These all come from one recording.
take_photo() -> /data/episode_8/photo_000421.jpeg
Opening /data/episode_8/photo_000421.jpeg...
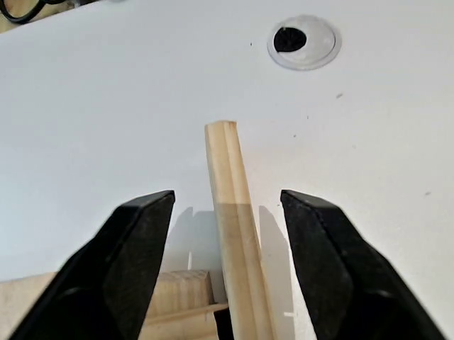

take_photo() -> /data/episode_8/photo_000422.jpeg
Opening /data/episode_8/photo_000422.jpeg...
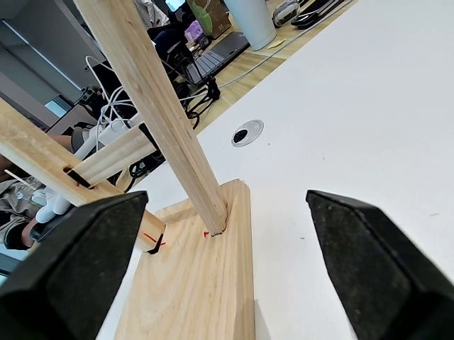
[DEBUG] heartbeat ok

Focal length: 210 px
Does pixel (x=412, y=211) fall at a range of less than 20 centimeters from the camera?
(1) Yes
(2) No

(1)

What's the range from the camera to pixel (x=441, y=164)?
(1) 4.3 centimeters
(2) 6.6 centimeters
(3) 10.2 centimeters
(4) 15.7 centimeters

(4)

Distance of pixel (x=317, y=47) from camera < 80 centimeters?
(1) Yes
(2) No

(1)

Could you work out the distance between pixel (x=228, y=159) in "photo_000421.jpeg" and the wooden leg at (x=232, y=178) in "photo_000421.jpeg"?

1.2 centimeters

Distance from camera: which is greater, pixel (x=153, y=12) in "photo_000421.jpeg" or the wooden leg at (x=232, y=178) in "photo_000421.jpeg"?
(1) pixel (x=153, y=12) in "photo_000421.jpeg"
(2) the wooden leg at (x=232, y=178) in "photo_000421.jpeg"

(1)

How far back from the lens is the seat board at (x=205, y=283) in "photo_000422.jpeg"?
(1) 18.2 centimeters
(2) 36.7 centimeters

(1)

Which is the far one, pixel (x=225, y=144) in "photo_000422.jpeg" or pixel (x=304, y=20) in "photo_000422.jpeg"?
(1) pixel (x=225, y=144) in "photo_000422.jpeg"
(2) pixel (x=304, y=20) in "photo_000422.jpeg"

(2)

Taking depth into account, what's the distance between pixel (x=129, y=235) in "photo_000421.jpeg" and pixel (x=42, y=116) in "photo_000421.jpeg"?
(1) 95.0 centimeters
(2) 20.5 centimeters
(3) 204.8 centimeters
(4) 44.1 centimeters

(2)

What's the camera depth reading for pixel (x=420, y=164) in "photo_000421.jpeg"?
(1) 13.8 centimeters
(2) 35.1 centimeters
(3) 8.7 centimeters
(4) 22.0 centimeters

(1)

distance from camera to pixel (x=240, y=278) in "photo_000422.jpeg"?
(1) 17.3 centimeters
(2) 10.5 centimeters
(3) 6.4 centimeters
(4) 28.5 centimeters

(1)

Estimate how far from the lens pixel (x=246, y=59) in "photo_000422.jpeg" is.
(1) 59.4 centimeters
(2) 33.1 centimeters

(1)

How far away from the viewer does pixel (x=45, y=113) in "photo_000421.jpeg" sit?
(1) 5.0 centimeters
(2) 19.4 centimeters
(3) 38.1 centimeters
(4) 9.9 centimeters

(2)

